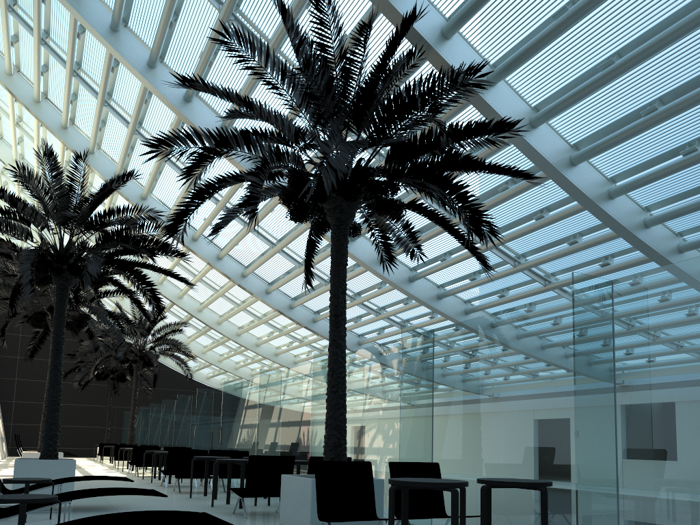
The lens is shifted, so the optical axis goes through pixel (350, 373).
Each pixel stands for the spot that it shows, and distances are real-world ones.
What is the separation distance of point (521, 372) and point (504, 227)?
22.5 ft

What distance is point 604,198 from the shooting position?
9947mm

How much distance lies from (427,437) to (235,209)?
4642 millimetres

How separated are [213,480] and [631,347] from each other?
22.2ft

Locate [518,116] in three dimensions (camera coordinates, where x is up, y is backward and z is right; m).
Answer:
(3.96, -9.19, 2.60)

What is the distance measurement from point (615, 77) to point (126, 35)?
32.8 feet

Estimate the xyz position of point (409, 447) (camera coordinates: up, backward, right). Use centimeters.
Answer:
(-96, -771, 77)

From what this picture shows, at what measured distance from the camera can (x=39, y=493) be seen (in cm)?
1072

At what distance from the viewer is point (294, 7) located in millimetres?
9507

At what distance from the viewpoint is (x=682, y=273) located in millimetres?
4948

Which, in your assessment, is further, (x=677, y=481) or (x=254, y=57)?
(x=254, y=57)

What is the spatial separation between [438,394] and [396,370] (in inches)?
44.7

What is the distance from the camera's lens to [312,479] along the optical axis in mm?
7039

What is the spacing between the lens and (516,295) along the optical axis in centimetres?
1438

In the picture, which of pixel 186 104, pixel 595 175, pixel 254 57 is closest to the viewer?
pixel 254 57

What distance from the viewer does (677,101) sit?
8.04 m

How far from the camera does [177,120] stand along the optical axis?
1387 cm

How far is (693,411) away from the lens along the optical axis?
4.77 metres

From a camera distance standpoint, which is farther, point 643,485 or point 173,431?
point 173,431

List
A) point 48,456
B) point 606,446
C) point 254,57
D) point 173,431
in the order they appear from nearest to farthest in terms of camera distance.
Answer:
point 606,446 < point 254,57 < point 48,456 < point 173,431

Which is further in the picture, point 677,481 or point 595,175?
point 595,175

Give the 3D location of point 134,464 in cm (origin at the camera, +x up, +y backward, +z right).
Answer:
(-285, -1867, -676)

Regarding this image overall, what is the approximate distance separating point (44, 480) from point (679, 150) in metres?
10.2
